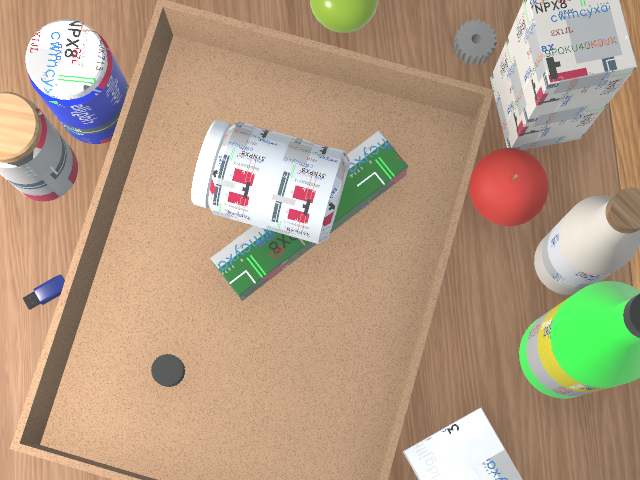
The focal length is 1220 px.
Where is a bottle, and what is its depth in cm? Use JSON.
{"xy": [590, 242], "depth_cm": 91.9}
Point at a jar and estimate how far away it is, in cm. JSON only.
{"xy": [270, 180], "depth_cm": 97.5}
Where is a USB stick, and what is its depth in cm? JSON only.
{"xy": [45, 292], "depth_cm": 107.1}
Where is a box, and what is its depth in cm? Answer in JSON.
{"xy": [282, 250], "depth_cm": 104.6}
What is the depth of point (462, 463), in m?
1.026
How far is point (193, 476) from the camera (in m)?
1.048
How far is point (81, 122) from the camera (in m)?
1.029
